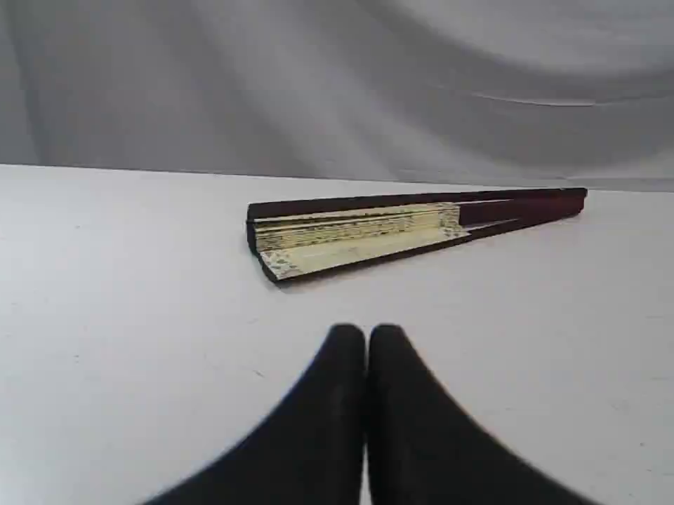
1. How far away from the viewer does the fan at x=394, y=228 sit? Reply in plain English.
Somewhere near 57.9 centimeters.
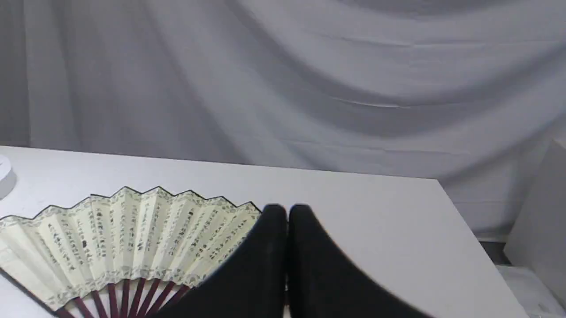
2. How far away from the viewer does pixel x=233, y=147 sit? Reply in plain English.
Somewhere near 163.8 centimeters.
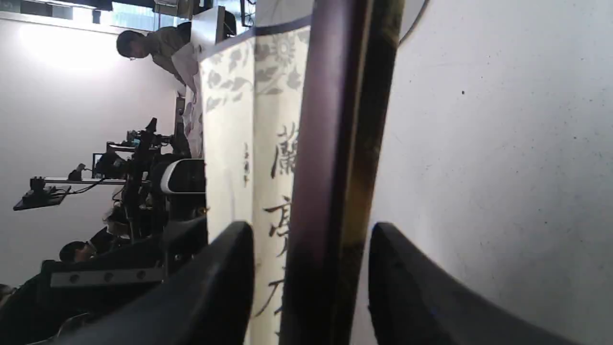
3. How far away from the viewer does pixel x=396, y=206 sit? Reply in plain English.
Somewhere near 33.0 centimeters.
